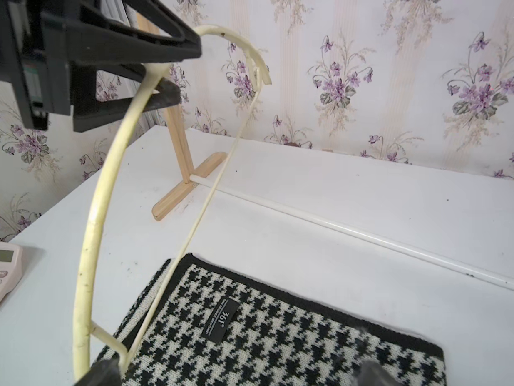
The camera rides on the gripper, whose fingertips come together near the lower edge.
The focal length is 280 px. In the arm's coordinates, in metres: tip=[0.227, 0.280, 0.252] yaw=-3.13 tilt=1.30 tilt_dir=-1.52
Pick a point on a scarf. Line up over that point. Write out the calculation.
Scarf: pixel (284, 334)
Spot straight below the gripper: below the picture
Error right in the picture ~ 0.025 m
Error up in the picture ~ 0.121 m
Picture right, in the arm's axes = (cos(yaw), sin(yaw)) = (cos(-3.13), sin(-3.13)) = (-1.000, -0.012)
Picture up, in the arm's axes = (-sin(yaw), cos(yaw)) = (0.012, -1.000)
Move = error right * picture right + error up * picture up = 0.025 * (-1.000, -0.012) + 0.121 * (0.012, -1.000) = (-0.024, -0.121) m
Goal = tip + move = (0.227, 0.280) + (-0.024, -0.121) = (0.203, 0.159) m
Length of the move = sqrt((-0.024)**2 + (-0.121)**2) = 0.123 m
Lined up already (within 0.02 m)? 0.123 >= 0.02, so no
